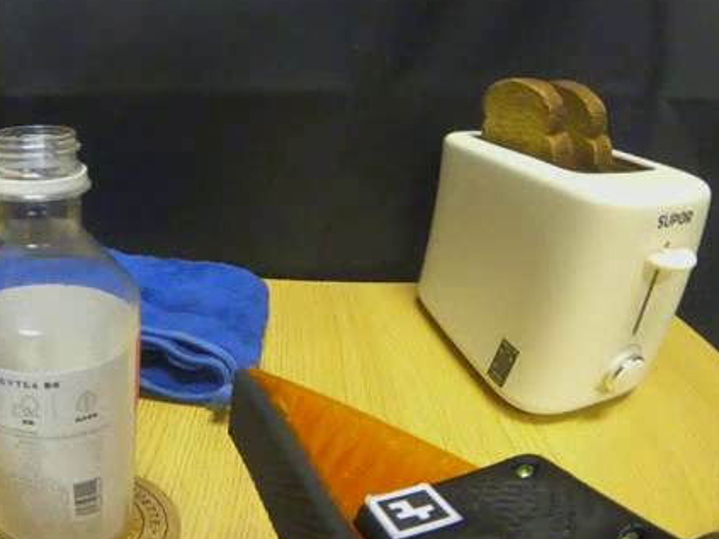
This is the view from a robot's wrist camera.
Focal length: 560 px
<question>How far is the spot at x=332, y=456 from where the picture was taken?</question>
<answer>Somewhere near 5 in.</answer>
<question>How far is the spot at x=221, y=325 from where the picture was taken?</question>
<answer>Somewhere near 13 in.</answer>
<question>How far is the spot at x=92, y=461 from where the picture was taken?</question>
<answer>Somewhere near 6 in.</answer>
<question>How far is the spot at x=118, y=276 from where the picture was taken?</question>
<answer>Somewhere near 5 in.</answer>
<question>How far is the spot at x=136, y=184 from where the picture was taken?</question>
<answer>Somewhere near 16 in.</answer>
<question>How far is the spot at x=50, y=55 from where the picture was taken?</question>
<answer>Somewhere near 13 in.</answer>
